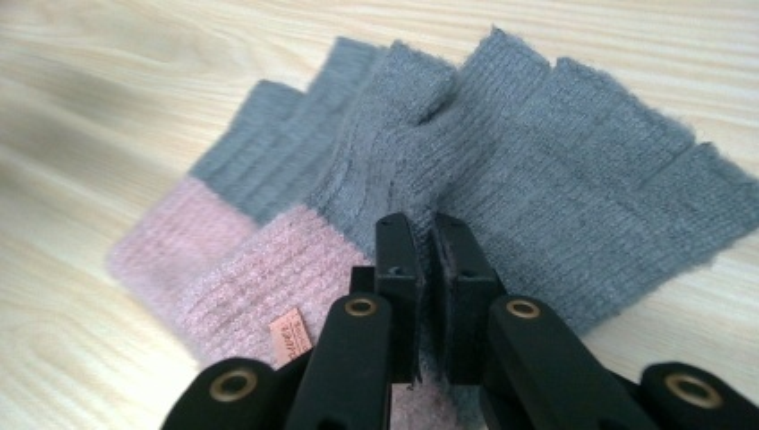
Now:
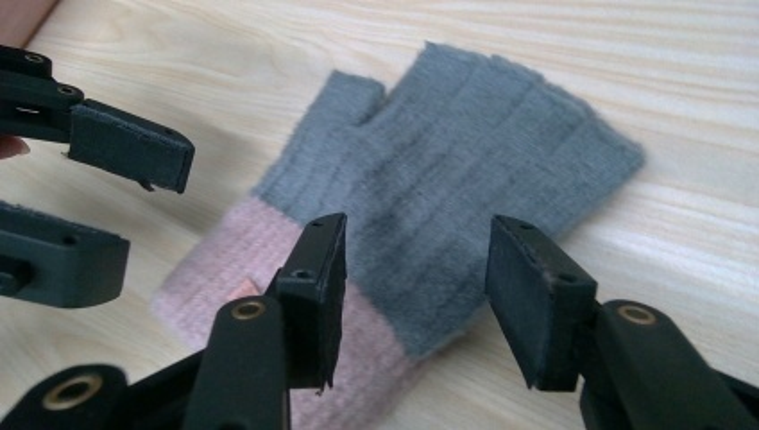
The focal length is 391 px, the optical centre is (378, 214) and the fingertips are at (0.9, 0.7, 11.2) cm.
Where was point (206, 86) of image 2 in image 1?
[132, 70]
